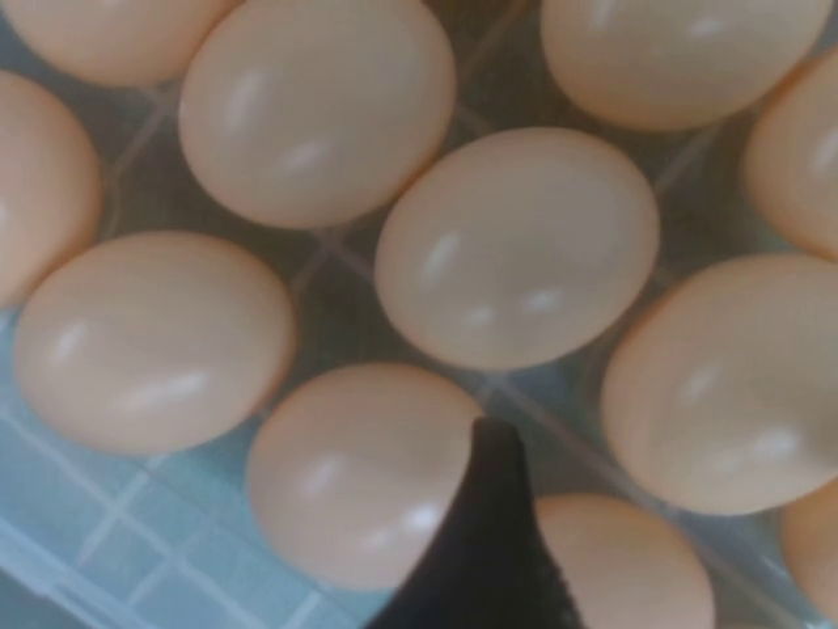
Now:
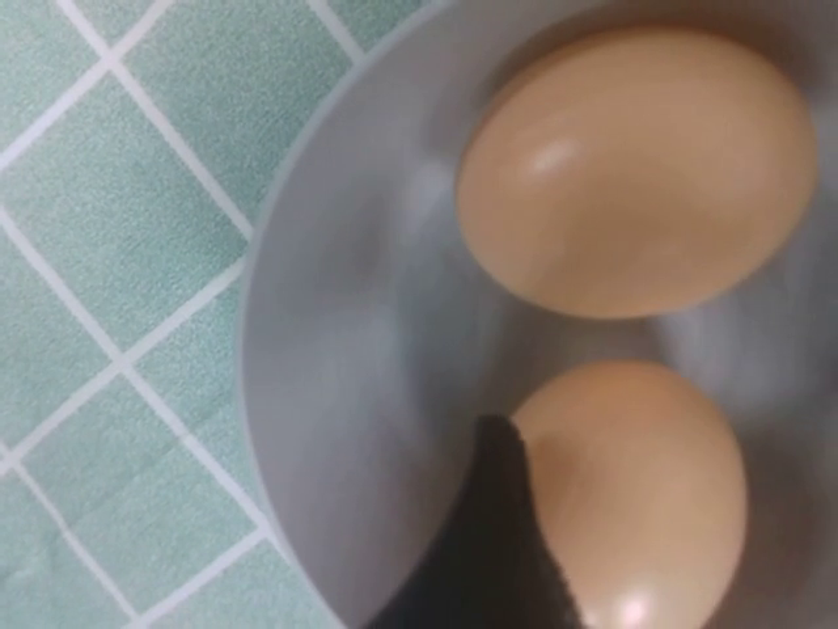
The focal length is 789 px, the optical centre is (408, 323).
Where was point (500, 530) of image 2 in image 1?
on the gripper
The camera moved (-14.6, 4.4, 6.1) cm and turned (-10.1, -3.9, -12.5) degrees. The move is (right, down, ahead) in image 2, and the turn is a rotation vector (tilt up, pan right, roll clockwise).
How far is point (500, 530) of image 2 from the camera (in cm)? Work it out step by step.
Match in image 1: it moves with the camera, so can't triangulate
Estimated depth ≈ 8.0 cm
